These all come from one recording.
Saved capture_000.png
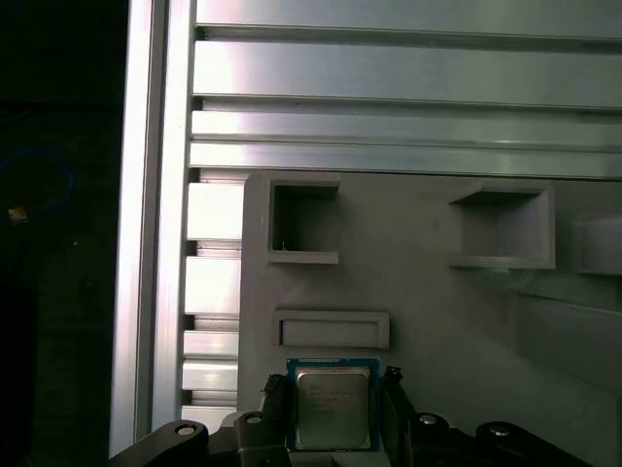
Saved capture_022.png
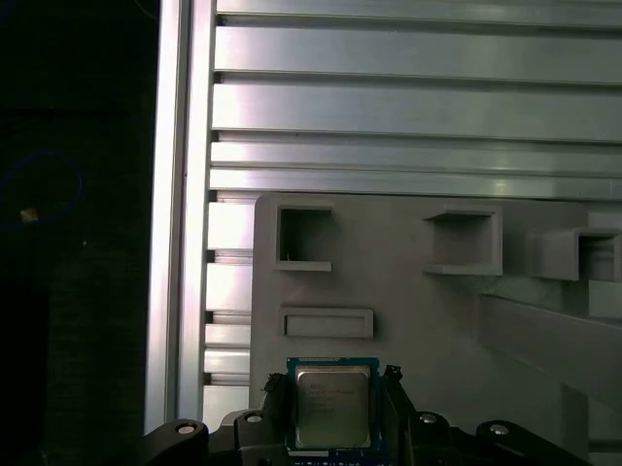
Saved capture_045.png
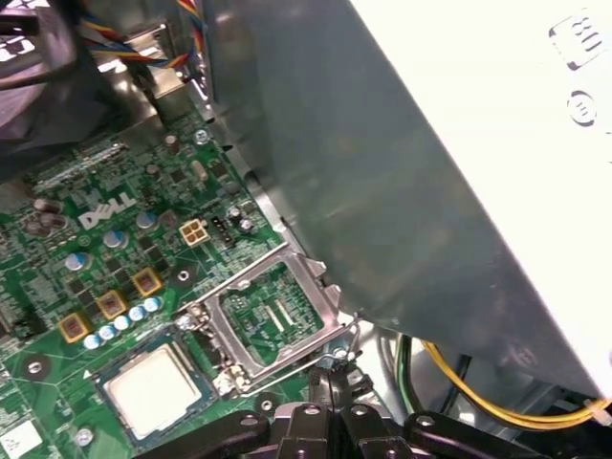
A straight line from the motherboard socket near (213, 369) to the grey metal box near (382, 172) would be 0.138 m long.
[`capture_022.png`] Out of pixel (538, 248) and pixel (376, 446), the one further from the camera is pixel (538, 248).
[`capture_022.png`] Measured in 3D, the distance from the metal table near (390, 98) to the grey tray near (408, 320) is 0.148 m.
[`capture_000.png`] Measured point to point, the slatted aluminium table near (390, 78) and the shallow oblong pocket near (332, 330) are 0.142 m apart.
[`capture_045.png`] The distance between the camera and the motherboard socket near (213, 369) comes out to 0.180 m.
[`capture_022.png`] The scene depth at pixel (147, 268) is 1.103 m.
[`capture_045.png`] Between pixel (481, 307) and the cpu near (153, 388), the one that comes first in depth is pixel (481, 307).
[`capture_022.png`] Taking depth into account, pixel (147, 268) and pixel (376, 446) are 1.077 m apart.
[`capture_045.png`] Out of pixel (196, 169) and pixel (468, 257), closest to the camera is pixel (468, 257).
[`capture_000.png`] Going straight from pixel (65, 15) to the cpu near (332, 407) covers 1.365 m.
